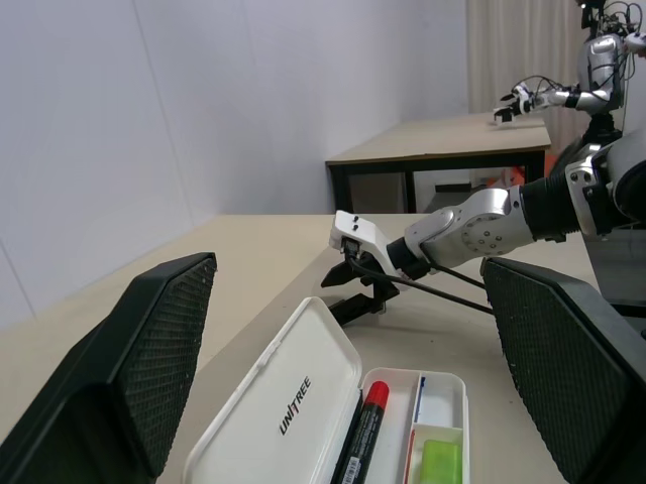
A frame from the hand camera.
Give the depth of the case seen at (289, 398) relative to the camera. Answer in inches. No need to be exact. 11 inches.
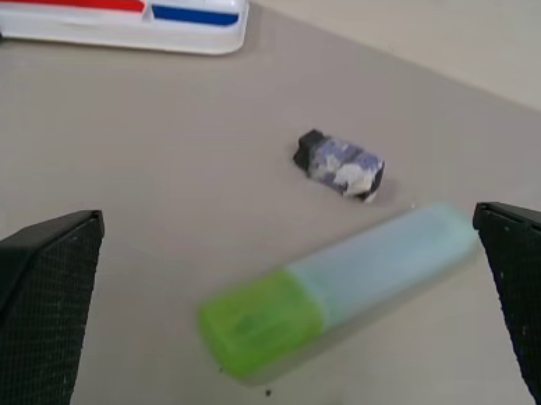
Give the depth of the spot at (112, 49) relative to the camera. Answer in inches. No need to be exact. 12 inches.
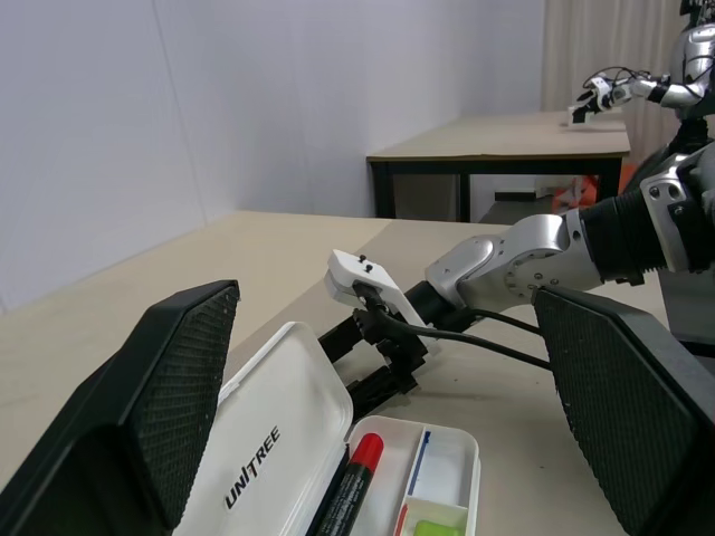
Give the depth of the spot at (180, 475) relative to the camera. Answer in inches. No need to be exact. 3 inches.
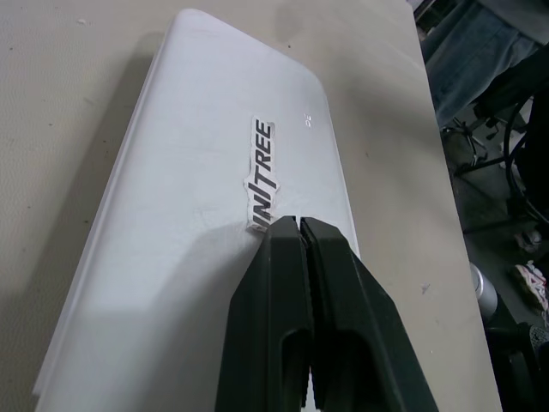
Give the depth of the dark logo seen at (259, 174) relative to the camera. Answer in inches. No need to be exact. 5 inches.
